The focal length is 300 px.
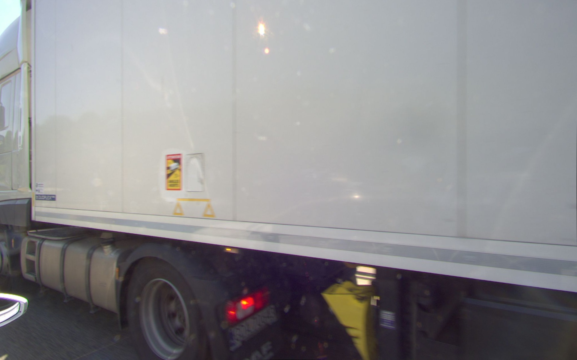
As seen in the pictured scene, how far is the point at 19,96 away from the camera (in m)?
3.82

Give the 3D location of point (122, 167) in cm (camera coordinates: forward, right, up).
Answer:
(238, -134, 14)

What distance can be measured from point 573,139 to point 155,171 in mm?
2312

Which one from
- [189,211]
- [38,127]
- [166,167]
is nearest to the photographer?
[189,211]

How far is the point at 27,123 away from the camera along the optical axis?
3648 mm

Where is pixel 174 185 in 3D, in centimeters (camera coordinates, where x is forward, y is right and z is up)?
(209, -81, 0)

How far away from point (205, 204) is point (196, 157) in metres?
0.31

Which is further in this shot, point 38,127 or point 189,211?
point 38,127

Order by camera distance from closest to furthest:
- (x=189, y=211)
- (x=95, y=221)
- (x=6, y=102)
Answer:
(x=189, y=211) < (x=95, y=221) < (x=6, y=102)

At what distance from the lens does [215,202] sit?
1.89 m

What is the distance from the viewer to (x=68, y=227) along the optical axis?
3.16 m

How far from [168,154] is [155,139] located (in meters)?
0.19

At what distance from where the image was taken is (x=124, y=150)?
93.6 inches

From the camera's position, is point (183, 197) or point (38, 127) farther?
point (38, 127)

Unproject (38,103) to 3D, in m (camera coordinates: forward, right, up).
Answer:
(3.43, -2.92, 0.92)

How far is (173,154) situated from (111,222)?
0.84 m

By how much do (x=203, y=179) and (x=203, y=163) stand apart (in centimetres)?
10

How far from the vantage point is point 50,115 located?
308 centimetres

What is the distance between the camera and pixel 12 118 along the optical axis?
12.9 feet

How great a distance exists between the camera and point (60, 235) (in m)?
3.36

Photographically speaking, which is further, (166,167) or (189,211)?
(166,167)

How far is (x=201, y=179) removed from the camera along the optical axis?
194cm

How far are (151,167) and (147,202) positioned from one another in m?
0.25
